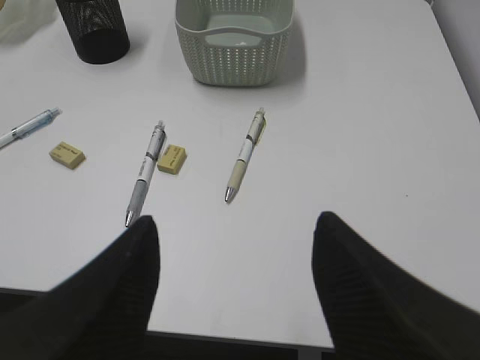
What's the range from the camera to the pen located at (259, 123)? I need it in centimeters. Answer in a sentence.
From the viewpoint of this photo, the pen located at (259, 123) is 44.9 centimeters away.

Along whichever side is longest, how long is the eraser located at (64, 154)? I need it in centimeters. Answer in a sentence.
In real life, the eraser located at (64, 154) is about 3.3 centimeters long.

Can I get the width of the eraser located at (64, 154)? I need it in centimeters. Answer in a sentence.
A gripper closing on the eraser located at (64, 154) needs an opening of about 2.3 centimeters.

